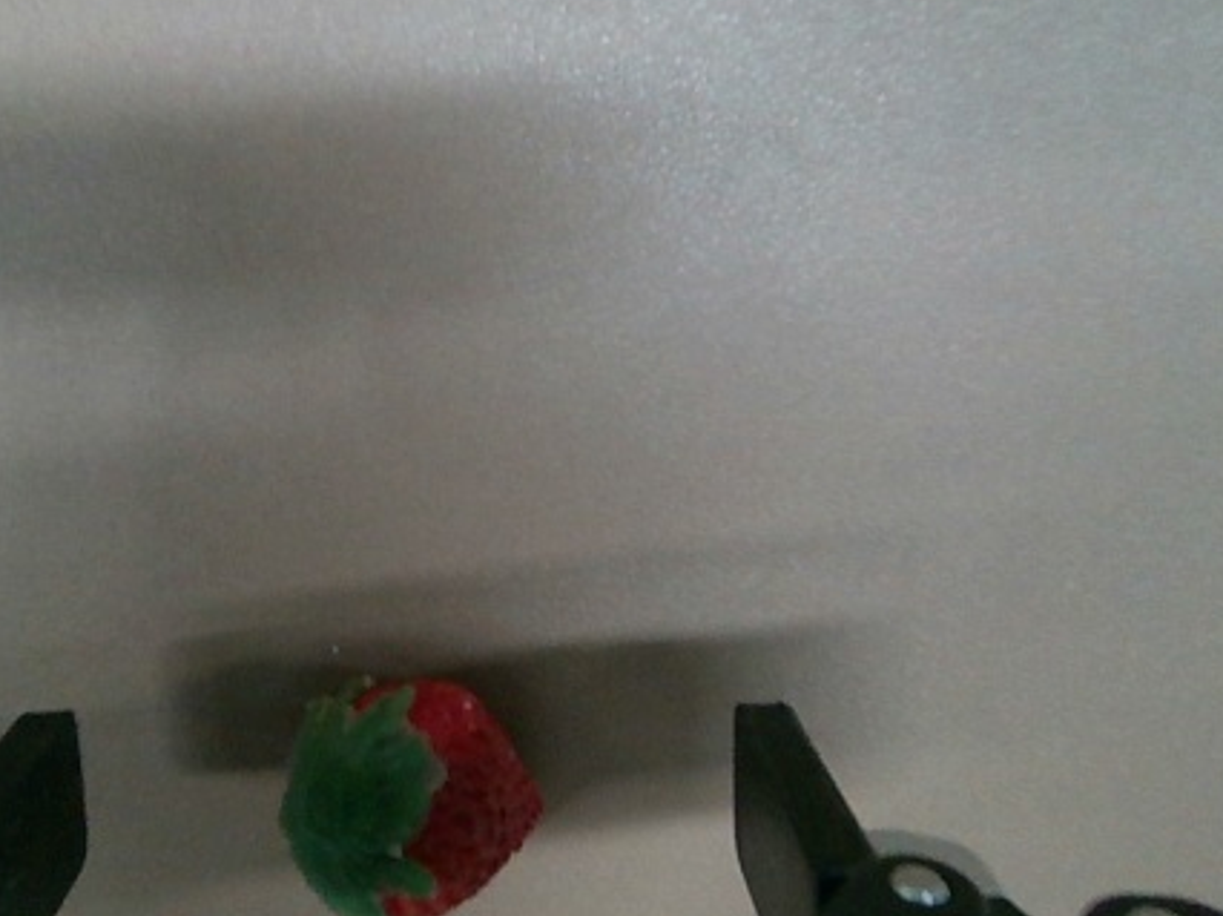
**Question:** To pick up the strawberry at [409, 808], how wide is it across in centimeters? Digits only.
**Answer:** 3.2

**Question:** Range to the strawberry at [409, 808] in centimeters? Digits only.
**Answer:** 14.1

